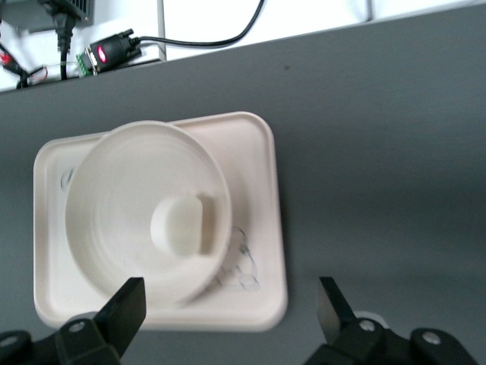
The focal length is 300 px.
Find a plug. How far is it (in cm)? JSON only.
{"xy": [115, 49], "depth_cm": 40.5}
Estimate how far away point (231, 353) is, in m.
0.30
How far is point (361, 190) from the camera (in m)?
0.29
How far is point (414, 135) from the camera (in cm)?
28.2
